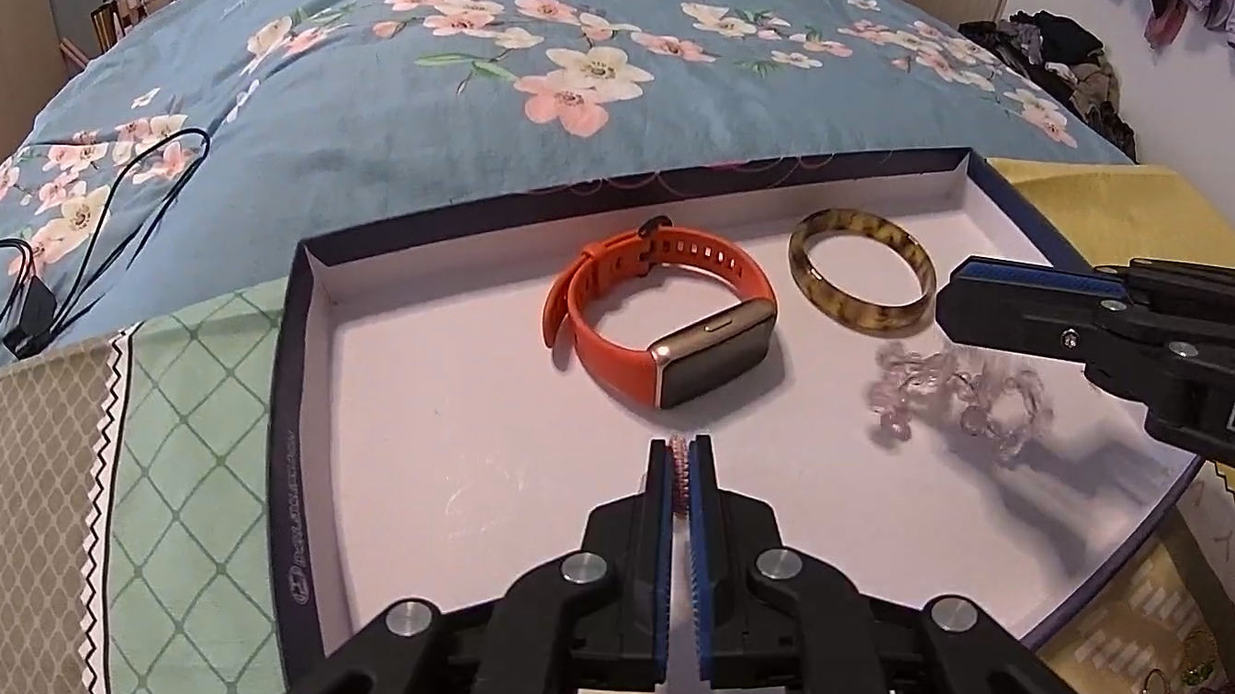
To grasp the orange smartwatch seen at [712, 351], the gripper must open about 6.7 cm.
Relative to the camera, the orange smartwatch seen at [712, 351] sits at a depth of 16.0 cm.
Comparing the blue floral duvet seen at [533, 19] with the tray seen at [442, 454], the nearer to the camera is the tray.
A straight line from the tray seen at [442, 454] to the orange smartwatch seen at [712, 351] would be 8.4 cm long.
